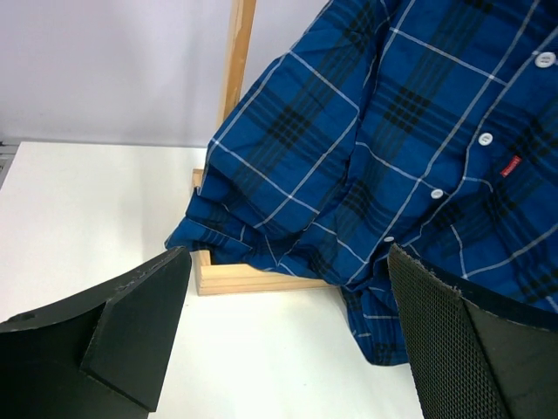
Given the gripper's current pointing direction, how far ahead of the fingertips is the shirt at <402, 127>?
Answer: 21.4 cm
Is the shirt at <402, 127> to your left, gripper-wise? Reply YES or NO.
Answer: NO
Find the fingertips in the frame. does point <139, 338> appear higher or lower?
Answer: lower
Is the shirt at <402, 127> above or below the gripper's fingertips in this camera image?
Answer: above
